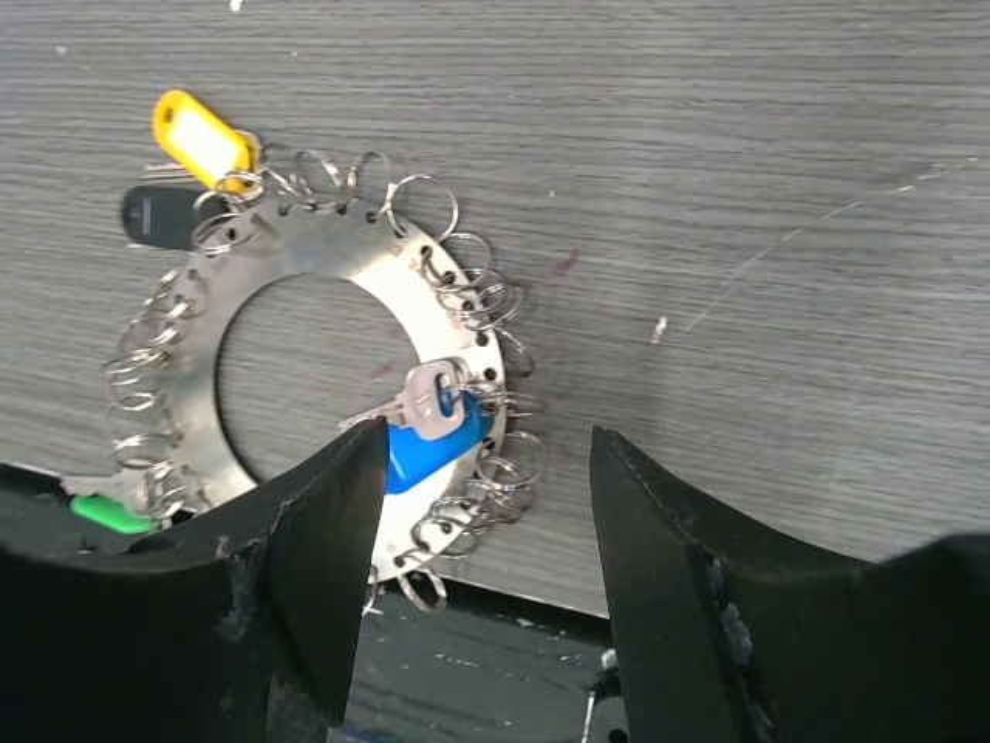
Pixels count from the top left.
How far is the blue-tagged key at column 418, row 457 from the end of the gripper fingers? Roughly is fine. 5 cm in a straight line.
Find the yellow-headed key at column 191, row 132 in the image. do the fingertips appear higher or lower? The fingertips are lower in the image.
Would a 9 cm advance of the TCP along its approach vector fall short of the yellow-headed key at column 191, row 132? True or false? true
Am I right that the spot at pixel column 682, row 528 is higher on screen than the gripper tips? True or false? False.
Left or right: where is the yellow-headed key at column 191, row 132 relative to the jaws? I'm going with left.
